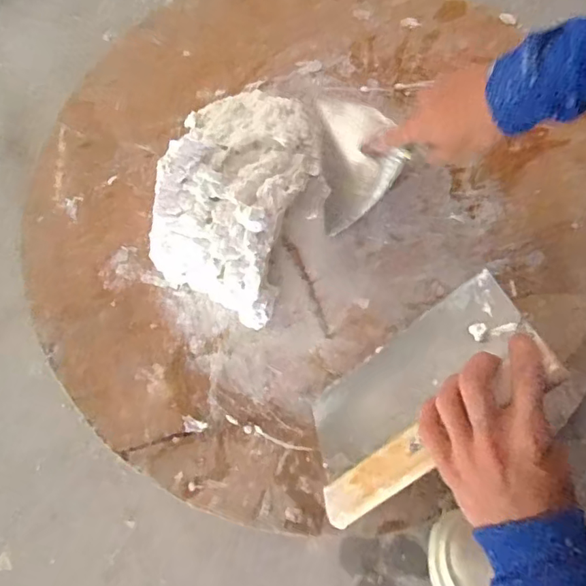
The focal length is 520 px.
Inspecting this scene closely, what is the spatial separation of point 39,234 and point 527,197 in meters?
0.499

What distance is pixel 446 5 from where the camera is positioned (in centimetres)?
55.8

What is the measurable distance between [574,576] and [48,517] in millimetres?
437

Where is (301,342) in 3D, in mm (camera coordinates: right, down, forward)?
(9, 46, 504)

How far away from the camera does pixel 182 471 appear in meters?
0.489

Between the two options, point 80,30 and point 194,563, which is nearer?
point 194,563

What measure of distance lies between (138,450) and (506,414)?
12.82 inches

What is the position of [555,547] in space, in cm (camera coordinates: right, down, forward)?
(15.3, 14.7, 31.8)

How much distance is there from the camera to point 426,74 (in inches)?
21.71

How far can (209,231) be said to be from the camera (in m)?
0.467

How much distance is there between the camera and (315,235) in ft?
1.715

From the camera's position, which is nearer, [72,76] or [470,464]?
[470,464]

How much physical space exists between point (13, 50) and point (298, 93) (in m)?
0.344

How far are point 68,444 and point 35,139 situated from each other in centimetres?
32.7

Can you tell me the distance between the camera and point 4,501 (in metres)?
0.515

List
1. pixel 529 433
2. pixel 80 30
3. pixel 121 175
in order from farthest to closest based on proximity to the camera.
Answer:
pixel 80 30
pixel 121 175
pixel 529 433

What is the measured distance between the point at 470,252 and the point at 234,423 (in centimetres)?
28.1

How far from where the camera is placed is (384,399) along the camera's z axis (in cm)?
42.8

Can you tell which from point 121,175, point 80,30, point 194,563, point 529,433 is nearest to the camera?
point 529,433

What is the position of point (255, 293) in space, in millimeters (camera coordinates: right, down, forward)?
(-33, -1, 466)

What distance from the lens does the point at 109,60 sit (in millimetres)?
574

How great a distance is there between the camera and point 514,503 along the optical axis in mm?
324

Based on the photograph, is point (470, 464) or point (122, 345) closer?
point (470, 464)
